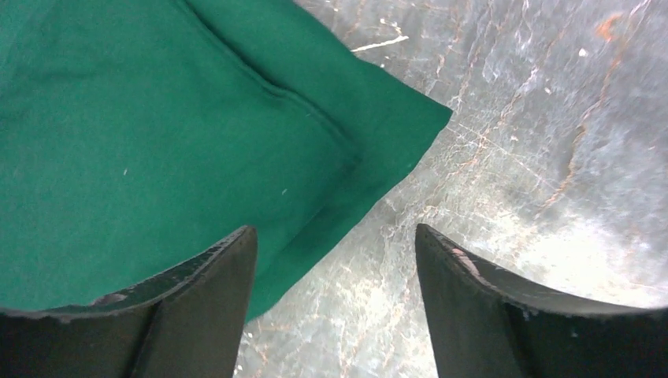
Question: I want to know how far the point at column 489, row 162 is from the camera. A rough figure will do. Write numbers in words.
Answer: two hundred forty-six millimetres

Question: The point at column 53, row 206 and the point at column 92, row 263: distance? A rough figure will do. Write numbers in words.
Answer: fifty-six millimetres

Question: the depth at the point at column 1, row 211? A rough figure will do. Write numbers in words.
Answer: two hundred seventy-six millimetres

